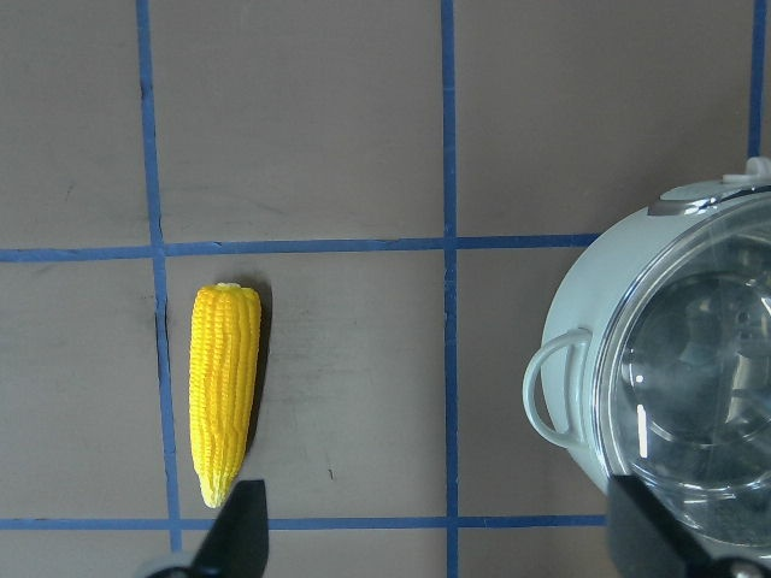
Query: You're trying to reach the corn @ <225, 310>. Move left or right?
Result: Left
Query: would 100 mm of forward travel leave the gripper short of the corn @ <225, 310>
Write 1 for yes and 0 for no.
Result: 1
